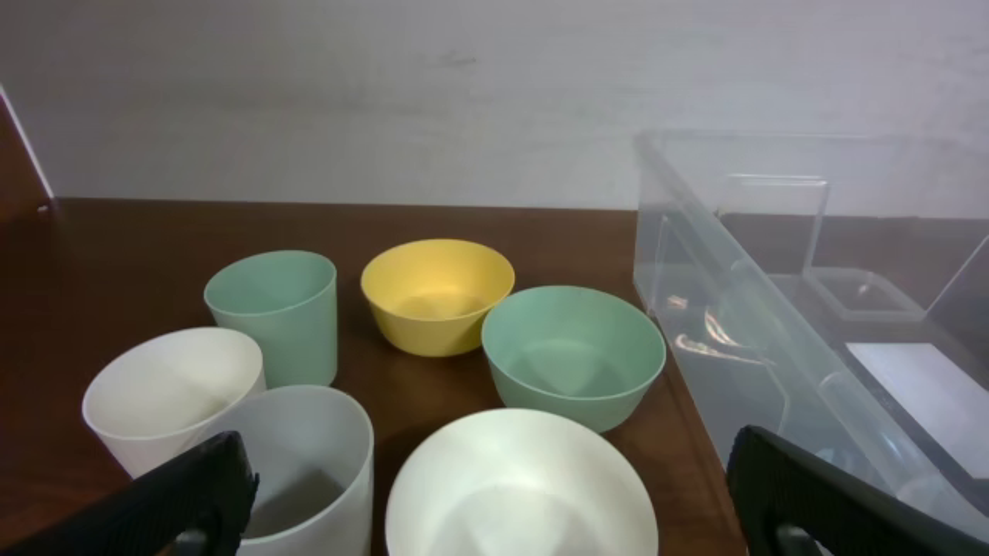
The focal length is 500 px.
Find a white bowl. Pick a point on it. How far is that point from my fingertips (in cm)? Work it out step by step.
Where the fingertips would meet: pixel (491, 457), depth ≈ 9.5 cm
White bowl: pixel (516, 487), depth ≈ 27.4 cm
Ahead = object depth - fingertip depth = 27.4 - 9.5 = 17.9 cm
Right of the fingertips ≈ 1.2 cm
Down from the fingertips ≈ 8.0 cm
Distance = √(ahead² + right² + down²) = √(17.9² + 1.2² + 8.0²) = 19.6 cm
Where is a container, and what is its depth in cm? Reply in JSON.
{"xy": [575, 348], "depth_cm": 38.8}
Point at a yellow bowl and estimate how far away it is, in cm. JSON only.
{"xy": [438, 280], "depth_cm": 44.7}
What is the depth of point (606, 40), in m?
0.53
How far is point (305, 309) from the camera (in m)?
0.30
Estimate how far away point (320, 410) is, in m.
0.24
